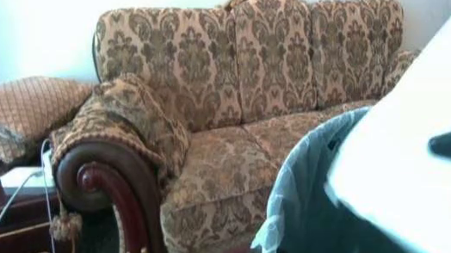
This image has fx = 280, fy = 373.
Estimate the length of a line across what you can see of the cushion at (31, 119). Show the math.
Physical size ~ 36.7 cm
Opposite edges: (31, 77), (31, 154)
Size in pixels = 154 - 77 = 77 px
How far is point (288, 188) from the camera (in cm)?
19.6
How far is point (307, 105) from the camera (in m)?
1.881
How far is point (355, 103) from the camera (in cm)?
191.0
